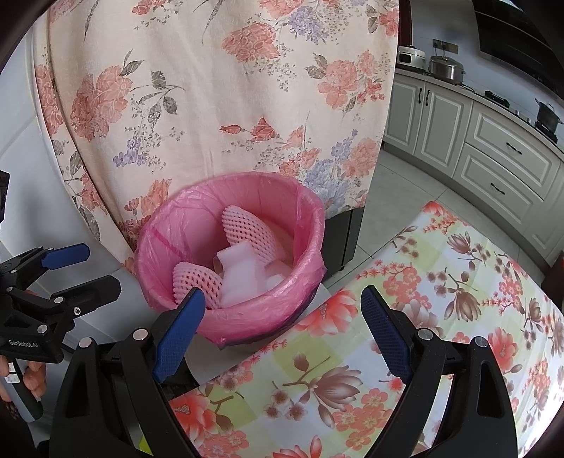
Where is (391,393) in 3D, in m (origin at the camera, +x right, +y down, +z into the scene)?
(0.115, 0.172, 0.164)

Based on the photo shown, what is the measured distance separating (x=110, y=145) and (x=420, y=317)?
1.466 feet

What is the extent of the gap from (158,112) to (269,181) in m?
0.202

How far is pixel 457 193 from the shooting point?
1256 millimetres

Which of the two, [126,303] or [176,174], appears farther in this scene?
[126,303]

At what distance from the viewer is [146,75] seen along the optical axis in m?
0.190

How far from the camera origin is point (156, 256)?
26.8 cm

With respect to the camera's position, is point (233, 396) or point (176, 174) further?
point (176, 174)

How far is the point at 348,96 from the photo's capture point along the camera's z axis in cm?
38.0

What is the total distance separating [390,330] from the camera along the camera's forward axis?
0.072m

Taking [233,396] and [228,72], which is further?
[228,72]

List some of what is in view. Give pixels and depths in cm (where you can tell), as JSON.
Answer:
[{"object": "pale tiled floor", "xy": [398, 190], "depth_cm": 134.2}, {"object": "table", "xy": [441, 317], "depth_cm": 21.0}, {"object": "steel cooker", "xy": [446, 69]}]

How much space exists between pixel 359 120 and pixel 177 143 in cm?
39.3

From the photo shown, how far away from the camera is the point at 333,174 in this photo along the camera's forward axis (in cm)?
50.3

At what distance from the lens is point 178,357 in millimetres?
72

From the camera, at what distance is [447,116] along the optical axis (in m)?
1.017

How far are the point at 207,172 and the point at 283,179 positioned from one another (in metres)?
0.136

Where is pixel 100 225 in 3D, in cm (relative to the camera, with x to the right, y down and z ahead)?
(-25.8, -1.0, 22.6)
